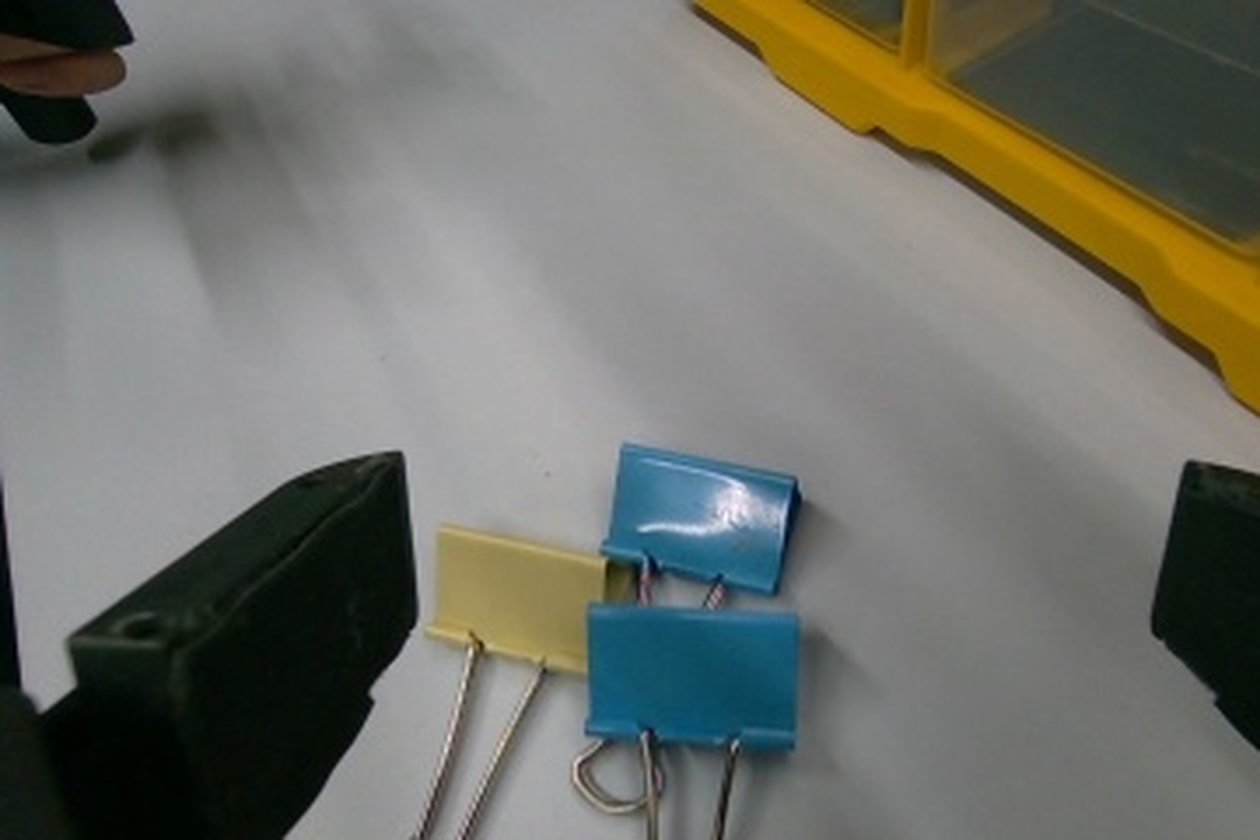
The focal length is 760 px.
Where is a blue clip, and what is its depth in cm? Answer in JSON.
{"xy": [701, 512], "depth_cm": 17.1}
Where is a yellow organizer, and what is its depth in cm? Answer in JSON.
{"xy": [1191, 281], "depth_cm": 17.8}
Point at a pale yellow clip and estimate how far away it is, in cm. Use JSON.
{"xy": [516, 596], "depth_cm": 16.7}
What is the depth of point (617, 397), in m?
0.212
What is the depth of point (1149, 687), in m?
0.152
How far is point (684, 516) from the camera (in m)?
0.172
